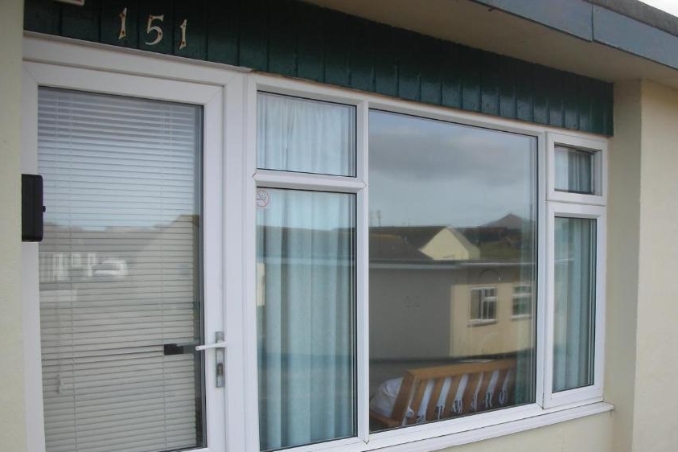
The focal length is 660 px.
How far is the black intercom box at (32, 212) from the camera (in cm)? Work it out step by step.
Edge pixels: (32, 174), (32, 242)
Actual span ≈ 26.4 cm
Span in pixels = 242 − 174 = 68 px
Distance from the camera = focal length × actual span ÷ span in pixels = 660 × 26.4 ÷ 68 = 256.2 cm
